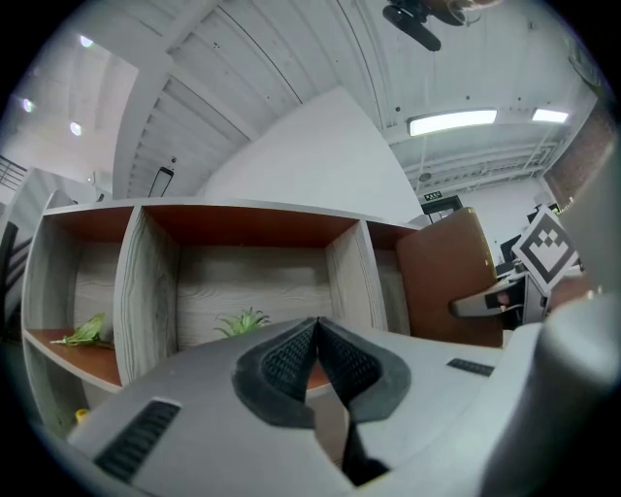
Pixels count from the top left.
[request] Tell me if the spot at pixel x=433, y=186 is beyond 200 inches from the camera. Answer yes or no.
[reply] no
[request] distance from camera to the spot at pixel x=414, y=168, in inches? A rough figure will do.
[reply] 69 inches.
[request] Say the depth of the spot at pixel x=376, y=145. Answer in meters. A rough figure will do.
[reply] 0.60 meters.
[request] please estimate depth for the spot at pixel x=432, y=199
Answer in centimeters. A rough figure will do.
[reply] That's 203 centimeters.
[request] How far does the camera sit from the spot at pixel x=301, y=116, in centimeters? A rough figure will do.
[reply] Somewhere near 100 centimeters.
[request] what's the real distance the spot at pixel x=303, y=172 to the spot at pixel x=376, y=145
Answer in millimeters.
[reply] Somewhere around 414 millimeters.
